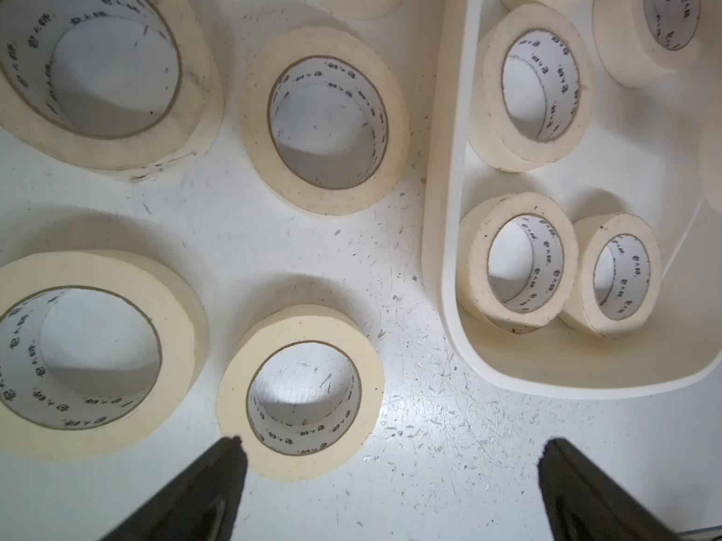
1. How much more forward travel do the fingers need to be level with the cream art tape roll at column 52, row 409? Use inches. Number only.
2.8
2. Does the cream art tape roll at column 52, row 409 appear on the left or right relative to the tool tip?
left
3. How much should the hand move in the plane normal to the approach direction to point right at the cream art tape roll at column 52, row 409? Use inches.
left: 8.1, down: 2.5
